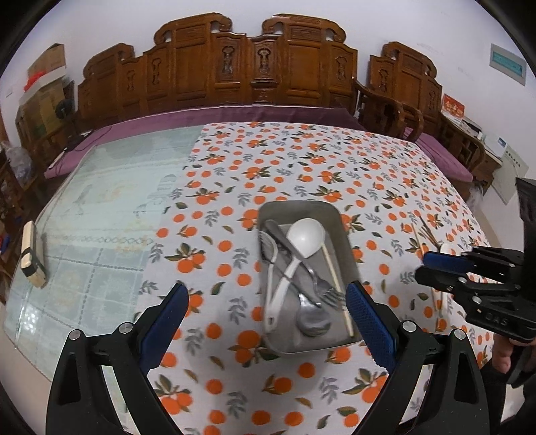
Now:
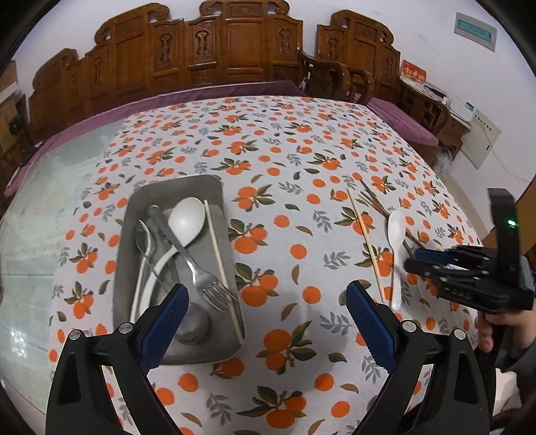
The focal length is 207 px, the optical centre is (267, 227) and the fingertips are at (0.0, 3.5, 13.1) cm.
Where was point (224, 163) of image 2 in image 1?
[320, 190]
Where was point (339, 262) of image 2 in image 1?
[409, 279]
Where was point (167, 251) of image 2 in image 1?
[291, 261]
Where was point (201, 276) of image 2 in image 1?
[320, 283]
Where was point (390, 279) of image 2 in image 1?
[440, 297]
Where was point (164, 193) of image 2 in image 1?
[284, 211]
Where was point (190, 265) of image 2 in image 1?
[312, 274]
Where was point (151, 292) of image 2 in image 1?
[284, 294]
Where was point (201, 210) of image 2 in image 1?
[320, 231]
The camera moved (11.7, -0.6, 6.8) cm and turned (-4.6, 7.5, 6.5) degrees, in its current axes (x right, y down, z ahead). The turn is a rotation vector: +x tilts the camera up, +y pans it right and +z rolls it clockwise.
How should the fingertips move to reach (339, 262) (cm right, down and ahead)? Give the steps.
In image 1: (409, 279)
Lens distortion: too large to triangulate
Estimated depth ≈ 24.5 cm
Right of the camera ≈ 9.1 cm
Down from the camera ≈ 4.4 cm
Offset = (right, down, depth) − fingertips = (9.1, 4.4, 24.5) − (0.0, 3.5, 13.1) = (9.1, 0.9, 11.4) cm
Between the fingers? no
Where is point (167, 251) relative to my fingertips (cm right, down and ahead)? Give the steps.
In image 1: (291, 261)
Lens distortion: too large to triangulate
Estimated depth ≈ 23.4 cm
Right of the camera ≈ -12.4 cm
Down from the camera ≈ 3.0 cm
Offset = (right, down, depth) − fingertips = (-12.4, 3.0, 23.4) − (0.0, 3.5, 13.1) = (-12.4, -0.5, 10.3) cm
Between the fingers? no
